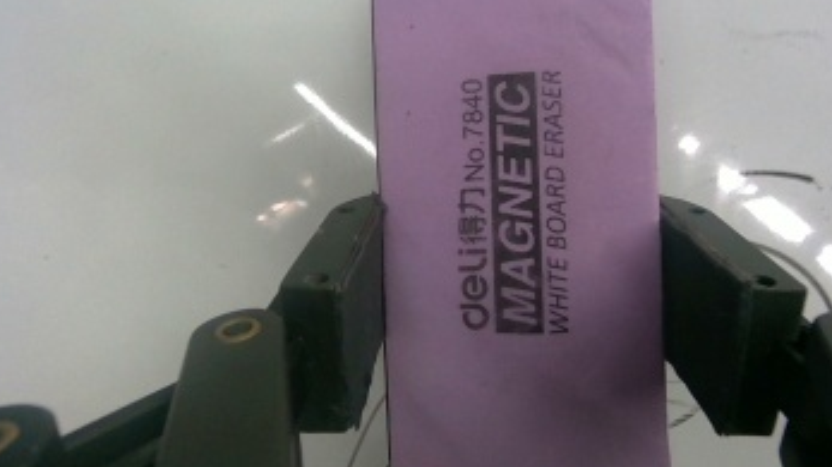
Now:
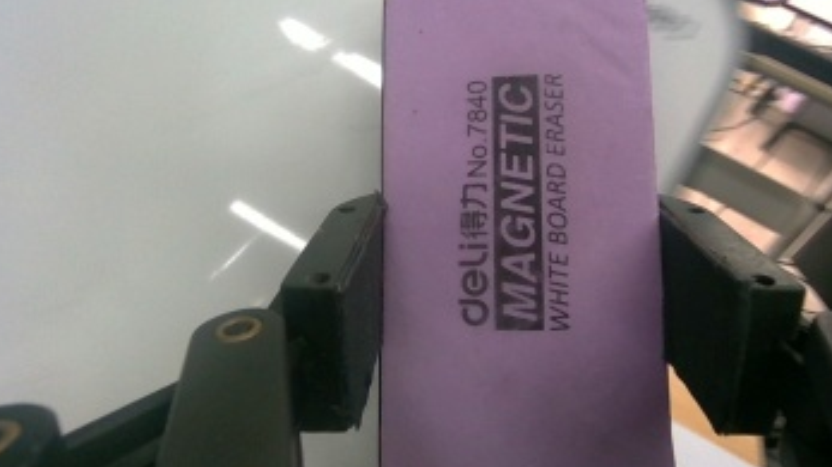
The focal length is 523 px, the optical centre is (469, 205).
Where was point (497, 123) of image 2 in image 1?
moved
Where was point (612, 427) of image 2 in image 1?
moved
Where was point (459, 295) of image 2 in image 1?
moved
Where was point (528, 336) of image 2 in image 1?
moved
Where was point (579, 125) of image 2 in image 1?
moved
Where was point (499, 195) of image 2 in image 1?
moved
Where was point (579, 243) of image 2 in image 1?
moved
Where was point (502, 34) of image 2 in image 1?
moved
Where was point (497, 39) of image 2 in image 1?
moved
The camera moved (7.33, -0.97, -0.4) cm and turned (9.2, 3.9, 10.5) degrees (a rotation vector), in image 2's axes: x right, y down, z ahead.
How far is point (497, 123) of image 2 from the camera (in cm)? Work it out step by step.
Match in image 1: it moved, so can't triangulate
Depth by eye ≈ 8.8 cm
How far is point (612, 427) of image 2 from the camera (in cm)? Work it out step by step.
Match in image 1: it moved, so can't triangulate
Depth by eye ≈ 8.1 cm
